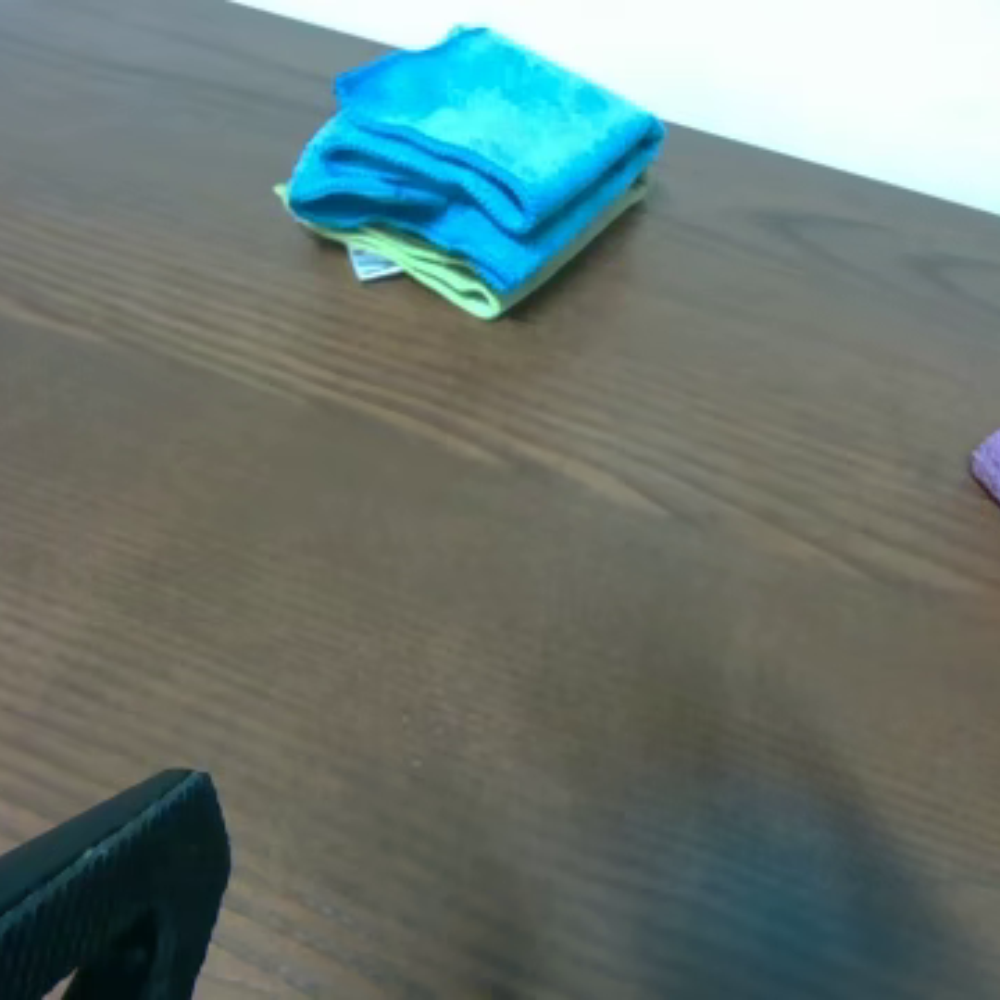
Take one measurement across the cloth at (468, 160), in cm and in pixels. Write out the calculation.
Actual size ≈ 11.7 cm
Edges: (336, 96), (594, 221)
Size in pixels = √((594 - 336)² + (221 - 96)²) = 287 px
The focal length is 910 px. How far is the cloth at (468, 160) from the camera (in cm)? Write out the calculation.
Depth = focal length × actual size / size in pixels = 910 × 11.7 / 287 = 37.1 cm
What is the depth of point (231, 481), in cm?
30.0
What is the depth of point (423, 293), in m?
0.395
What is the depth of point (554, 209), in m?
0.368
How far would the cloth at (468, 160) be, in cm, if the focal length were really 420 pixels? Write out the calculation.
Depth = focal length × actual size / size in pixels = 420 × 11.7 / 287 = 17.1 cm
